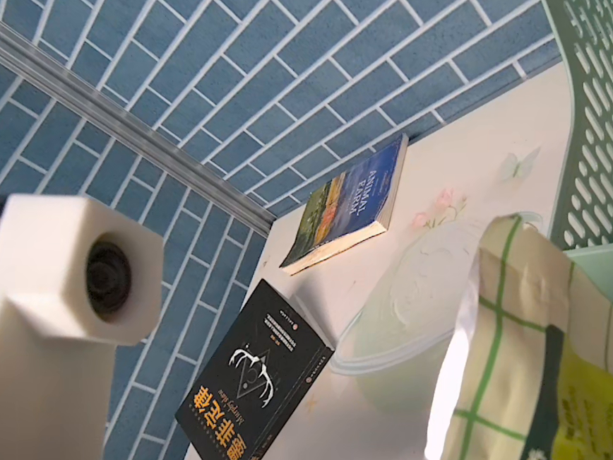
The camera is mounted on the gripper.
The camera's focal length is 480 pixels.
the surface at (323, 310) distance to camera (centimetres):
61.5
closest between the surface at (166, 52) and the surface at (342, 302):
surface at (342, 302)
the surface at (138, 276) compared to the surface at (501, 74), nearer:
surface at (138, 276)
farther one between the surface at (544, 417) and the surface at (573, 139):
surface at (573, 139)
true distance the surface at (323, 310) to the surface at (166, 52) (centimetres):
39.4
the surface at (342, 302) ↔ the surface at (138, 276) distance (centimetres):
45.5
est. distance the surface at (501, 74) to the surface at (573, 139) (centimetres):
30.6
